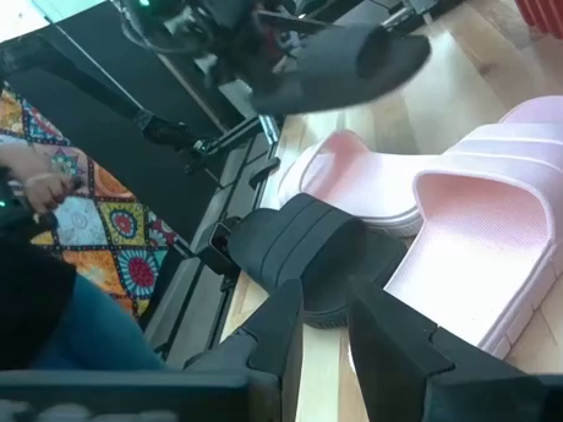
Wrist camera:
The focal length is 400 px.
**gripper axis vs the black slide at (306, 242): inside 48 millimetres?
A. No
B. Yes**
A. No

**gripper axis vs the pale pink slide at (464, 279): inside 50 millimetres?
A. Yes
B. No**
B. No

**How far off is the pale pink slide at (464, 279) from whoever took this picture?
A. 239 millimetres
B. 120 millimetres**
A. 239 millimetres

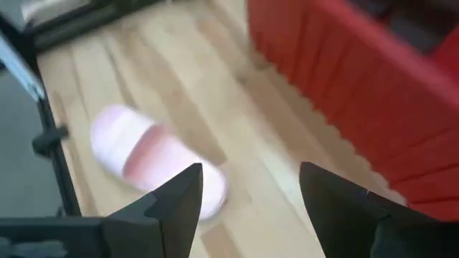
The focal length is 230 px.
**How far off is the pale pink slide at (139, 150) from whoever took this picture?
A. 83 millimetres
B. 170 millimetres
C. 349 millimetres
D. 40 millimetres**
C. 349 millimetres

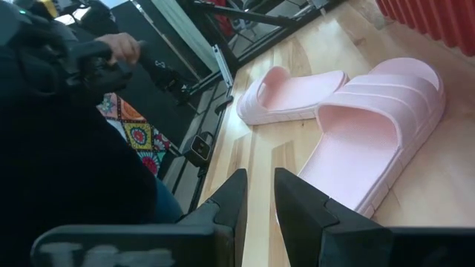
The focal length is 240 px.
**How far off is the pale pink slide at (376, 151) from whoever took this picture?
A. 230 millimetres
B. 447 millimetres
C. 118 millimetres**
A. 230 millimetres

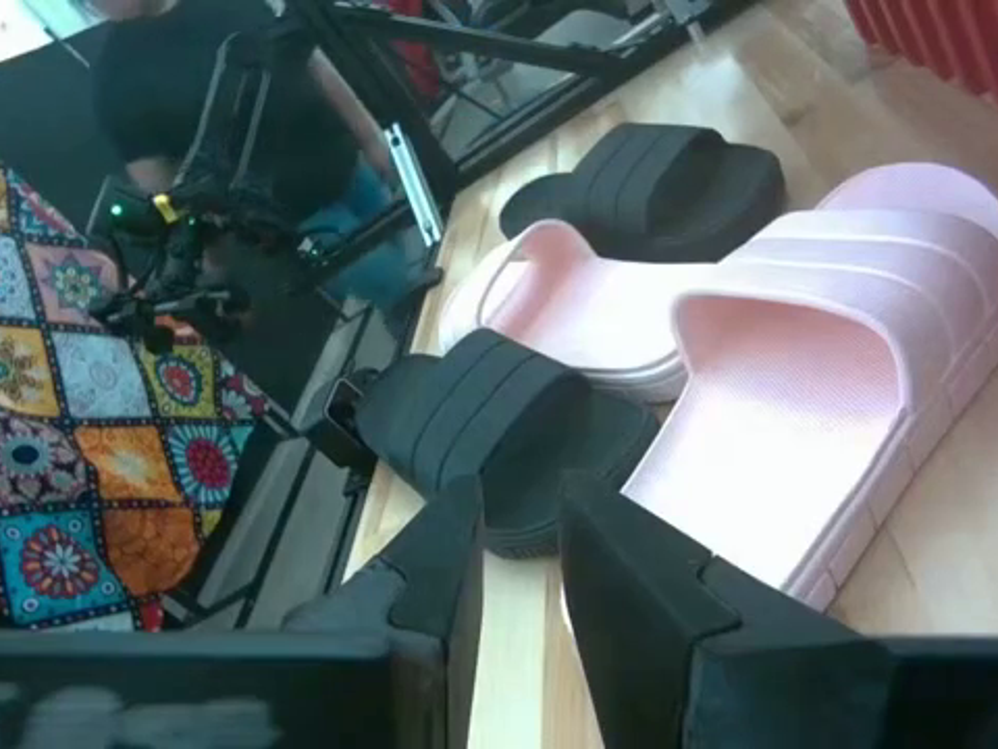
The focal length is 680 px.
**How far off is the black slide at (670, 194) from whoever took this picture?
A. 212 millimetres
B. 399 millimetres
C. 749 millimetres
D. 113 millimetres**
B. 399 millimetres

